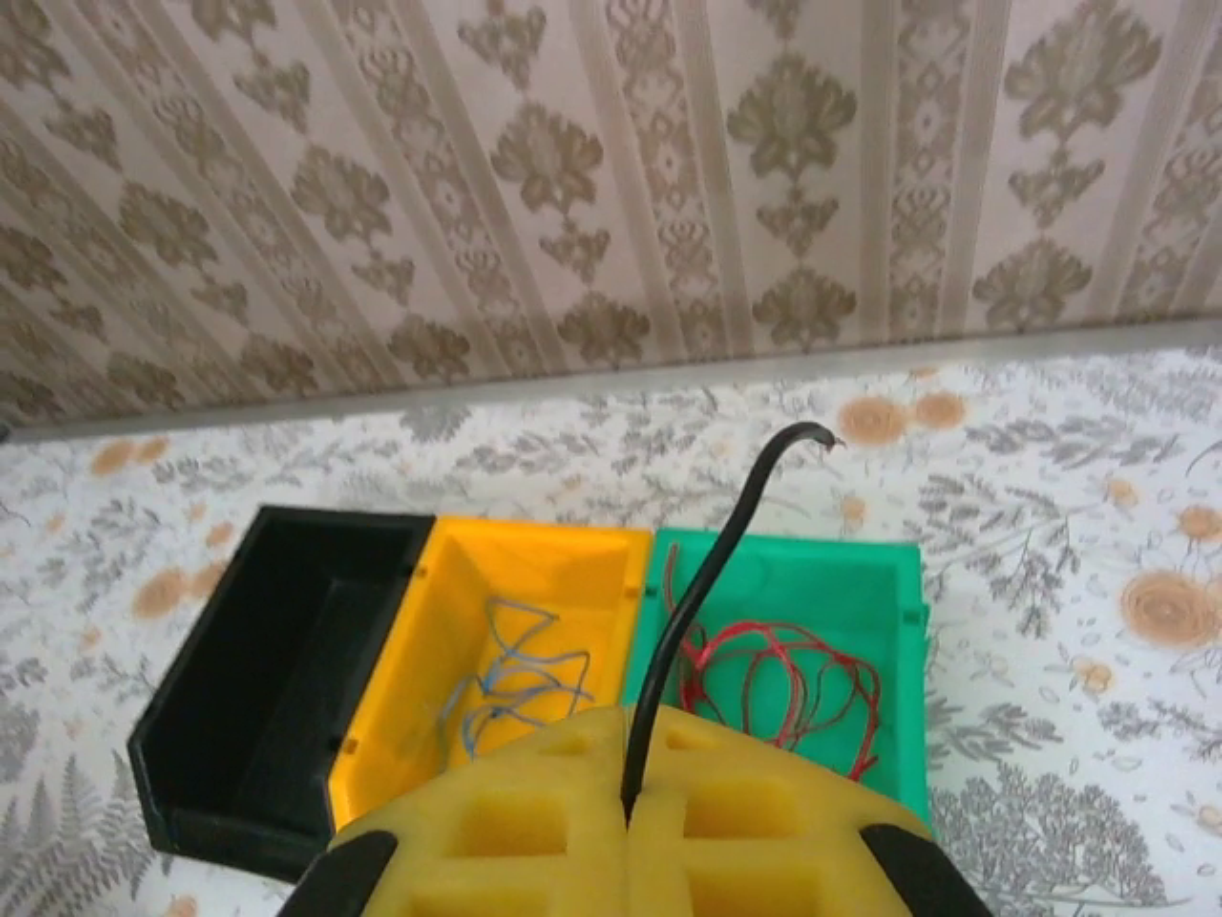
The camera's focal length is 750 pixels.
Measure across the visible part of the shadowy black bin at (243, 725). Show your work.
True span ≈ 18.2 cm
Edge pixels: (207, 861), (320, 510)
Span in pixels = sqrt((320 - 207)^2 + (861 - 510)^2) = 369 px
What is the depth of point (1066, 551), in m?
0.39
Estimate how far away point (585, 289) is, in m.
0.52
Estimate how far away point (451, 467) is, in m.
0.53
